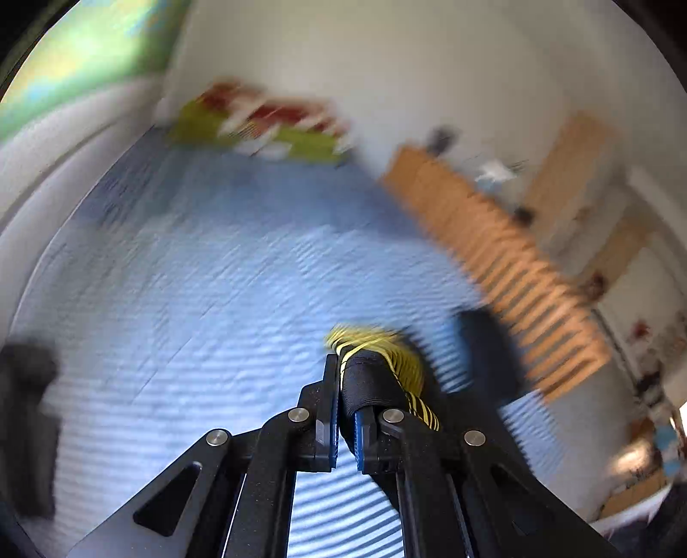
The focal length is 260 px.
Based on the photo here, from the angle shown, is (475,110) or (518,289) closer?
(518,289)

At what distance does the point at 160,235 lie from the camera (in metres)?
0.504

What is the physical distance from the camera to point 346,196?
0.989 meters

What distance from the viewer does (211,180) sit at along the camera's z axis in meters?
0.738

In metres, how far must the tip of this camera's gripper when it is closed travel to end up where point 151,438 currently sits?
0.340

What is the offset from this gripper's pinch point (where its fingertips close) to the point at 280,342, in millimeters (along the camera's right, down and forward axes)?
(-113, 51, 324)

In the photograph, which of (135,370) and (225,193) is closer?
(135,370)

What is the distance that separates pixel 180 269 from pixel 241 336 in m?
0.204

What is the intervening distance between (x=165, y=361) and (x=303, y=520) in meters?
0.315

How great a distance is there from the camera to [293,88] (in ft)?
3.905

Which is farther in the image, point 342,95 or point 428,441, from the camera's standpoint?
point 342,95

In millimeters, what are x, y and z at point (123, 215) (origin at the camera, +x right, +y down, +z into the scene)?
(-579, -204, 494)

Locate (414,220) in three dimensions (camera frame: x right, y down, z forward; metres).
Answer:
(0.297, -0.312, 1.076)

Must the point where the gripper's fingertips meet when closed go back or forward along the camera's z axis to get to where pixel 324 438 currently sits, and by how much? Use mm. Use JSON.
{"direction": "back", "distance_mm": 60}

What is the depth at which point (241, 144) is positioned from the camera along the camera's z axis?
1010 mm

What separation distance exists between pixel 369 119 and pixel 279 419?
5.999 feet

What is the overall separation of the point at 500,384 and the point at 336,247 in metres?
0.548

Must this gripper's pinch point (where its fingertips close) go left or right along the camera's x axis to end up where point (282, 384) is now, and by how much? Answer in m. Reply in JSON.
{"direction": "left", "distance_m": 0.100}

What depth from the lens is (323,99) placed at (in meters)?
1.290

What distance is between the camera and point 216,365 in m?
0.378

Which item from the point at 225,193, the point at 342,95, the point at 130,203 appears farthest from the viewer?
the point at 342,95

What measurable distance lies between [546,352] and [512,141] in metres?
2.089

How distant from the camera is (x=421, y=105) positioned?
143.7cm

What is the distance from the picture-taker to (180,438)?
0.277 m

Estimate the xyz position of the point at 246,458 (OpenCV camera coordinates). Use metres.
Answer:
(-0.029, 0.048, 0.063)

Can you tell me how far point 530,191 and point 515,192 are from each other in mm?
239

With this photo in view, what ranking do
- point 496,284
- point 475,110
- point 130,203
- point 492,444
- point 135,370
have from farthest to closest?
1. point 475,110
2. point 496,284
3. point 130,203
4. point 135,370
5. point 492,444
